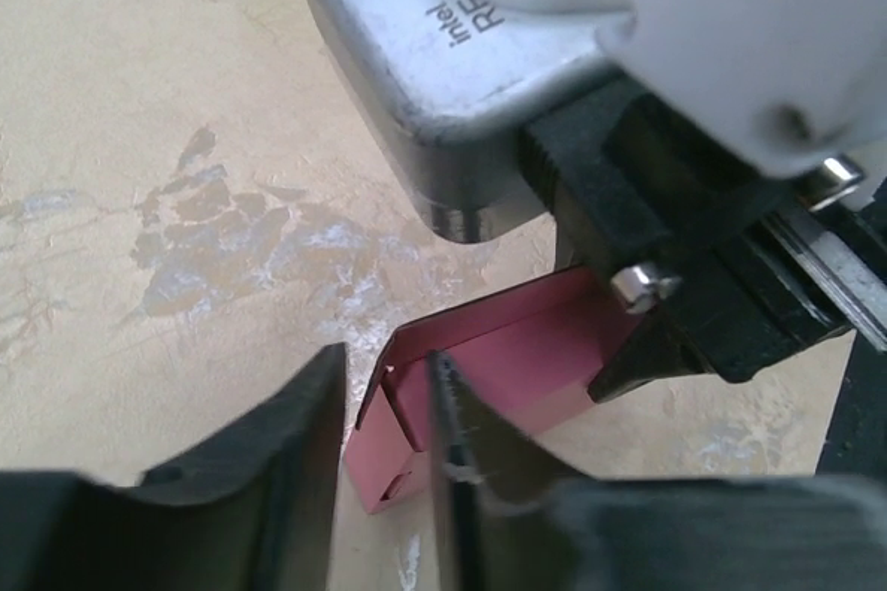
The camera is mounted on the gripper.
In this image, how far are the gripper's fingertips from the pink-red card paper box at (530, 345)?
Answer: 0.050 m
